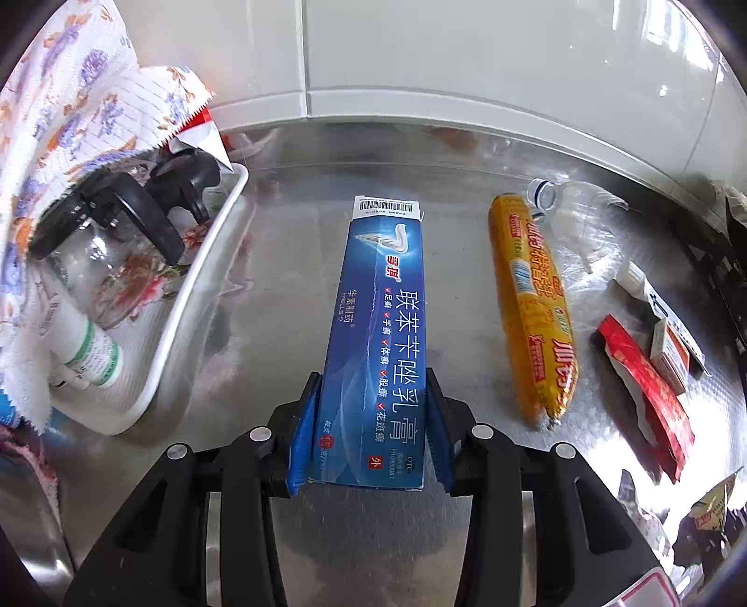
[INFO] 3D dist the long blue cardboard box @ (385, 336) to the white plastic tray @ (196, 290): 141 millimeters.
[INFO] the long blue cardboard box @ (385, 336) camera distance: 111 millimeters.
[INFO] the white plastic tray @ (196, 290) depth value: 171 millimeters.
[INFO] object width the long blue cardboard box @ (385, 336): 38 millimeters.
